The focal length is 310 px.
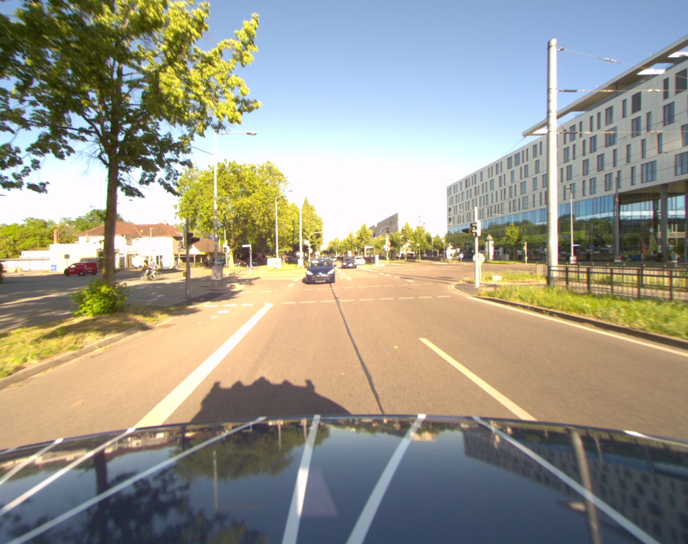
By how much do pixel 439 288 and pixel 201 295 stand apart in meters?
11.3

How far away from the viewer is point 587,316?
279 inches

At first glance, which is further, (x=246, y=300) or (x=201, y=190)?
(x=201, y=190)

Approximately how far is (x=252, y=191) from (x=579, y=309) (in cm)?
3709

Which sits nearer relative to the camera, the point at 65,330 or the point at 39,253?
the point at 65,330

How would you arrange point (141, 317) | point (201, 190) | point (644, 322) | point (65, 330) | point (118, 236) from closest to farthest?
point (644, 322), point (65, 330), point (141, 317), point (201, 190), point (118, 236)

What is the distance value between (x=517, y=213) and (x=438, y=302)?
248 feet

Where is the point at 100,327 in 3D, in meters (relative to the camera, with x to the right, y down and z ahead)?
(-5.65, 1.28, 6.69)

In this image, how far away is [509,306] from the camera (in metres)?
9.11

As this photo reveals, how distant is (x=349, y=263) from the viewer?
132 ft

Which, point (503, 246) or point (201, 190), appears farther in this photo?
point (503, 246)

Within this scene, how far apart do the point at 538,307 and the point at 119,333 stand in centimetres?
1036

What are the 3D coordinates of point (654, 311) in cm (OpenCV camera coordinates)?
(639, 79, 707)

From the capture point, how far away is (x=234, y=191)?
126 ft

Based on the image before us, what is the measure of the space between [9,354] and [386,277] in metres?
19.4

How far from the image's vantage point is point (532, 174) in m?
69.5

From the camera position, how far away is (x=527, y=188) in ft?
236

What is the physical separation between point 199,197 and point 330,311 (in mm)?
35624

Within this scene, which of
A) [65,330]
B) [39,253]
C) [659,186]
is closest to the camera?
[65,330]

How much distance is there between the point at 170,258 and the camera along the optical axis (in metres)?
51.2

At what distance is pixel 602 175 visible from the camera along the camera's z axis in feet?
176

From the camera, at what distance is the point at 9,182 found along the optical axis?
6586 mm

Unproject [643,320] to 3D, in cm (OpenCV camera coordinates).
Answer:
(598, 96, 686)
